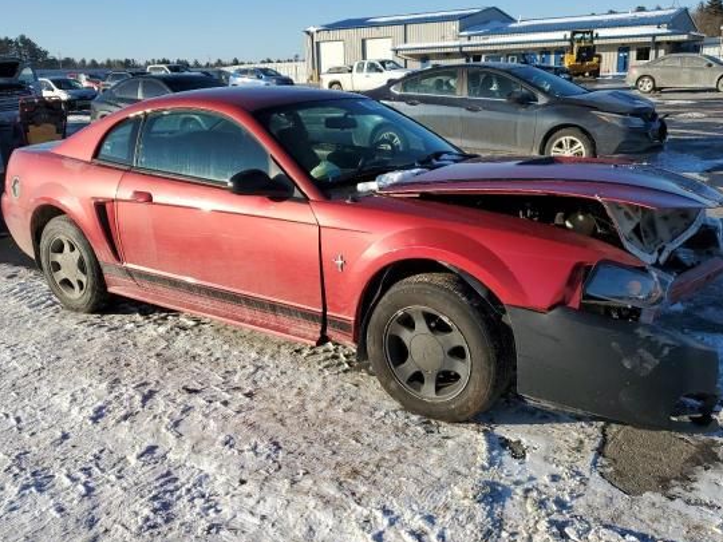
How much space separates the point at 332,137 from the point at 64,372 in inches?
80.7

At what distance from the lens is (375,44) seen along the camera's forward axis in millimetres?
57875

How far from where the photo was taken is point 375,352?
3299 millimetres

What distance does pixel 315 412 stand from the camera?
132 inches

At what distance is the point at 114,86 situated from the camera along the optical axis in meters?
13.7

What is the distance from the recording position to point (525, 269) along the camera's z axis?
287cm

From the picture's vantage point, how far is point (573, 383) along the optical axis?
2.82 meters

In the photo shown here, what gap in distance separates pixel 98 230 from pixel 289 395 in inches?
72.1

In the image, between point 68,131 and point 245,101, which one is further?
point 68,131

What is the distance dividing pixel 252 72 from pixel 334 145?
36208mm

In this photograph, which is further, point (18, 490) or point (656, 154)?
point (656, 154)

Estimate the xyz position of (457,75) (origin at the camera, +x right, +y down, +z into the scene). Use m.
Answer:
(1.43, -2.93, 10.15)

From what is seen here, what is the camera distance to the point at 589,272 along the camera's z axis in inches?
110

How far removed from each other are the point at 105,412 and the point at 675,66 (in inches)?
1148

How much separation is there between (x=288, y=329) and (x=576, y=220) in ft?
5.18

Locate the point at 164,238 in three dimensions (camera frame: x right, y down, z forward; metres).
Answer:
(-1.18, -0.19, 4.05)

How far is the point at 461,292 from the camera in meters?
3.00

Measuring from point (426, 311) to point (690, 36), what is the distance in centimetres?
4891

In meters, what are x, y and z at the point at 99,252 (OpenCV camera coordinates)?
(-1.72, -0.12, 4.47)

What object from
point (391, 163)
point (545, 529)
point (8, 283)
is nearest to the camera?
point (545, 529)

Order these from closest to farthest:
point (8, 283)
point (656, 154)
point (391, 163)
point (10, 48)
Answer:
point (391, 163), point (8, 283), point (656, 154), point (10, 48)

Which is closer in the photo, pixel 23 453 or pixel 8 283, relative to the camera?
pixel 23 453

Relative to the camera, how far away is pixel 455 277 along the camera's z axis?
3.08 m
